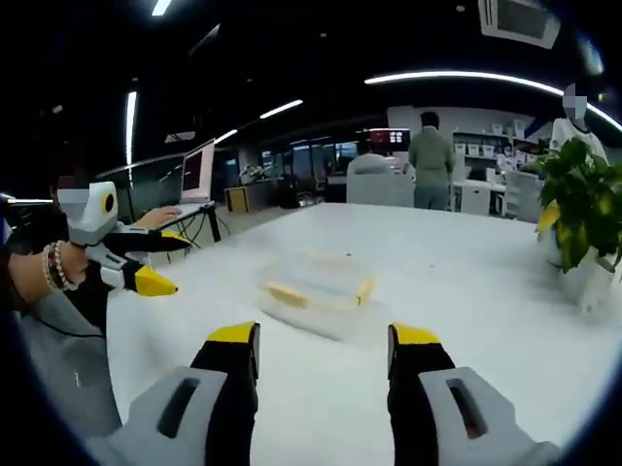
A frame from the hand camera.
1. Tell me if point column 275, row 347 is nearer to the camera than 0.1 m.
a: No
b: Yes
a: No
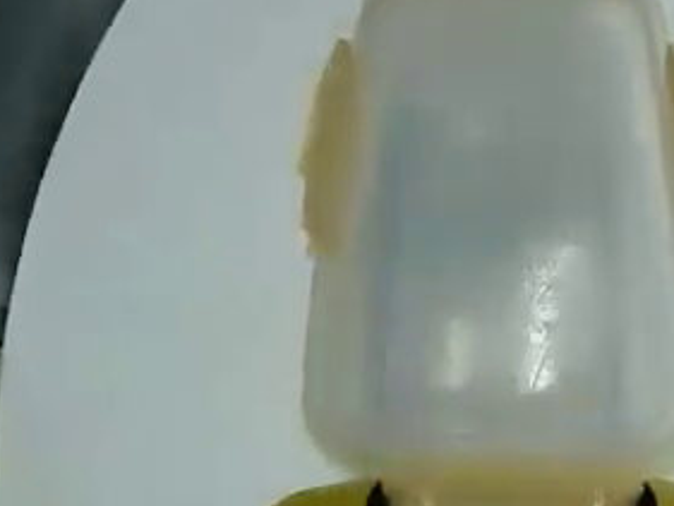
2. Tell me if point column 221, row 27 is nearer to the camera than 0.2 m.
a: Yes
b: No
b: No
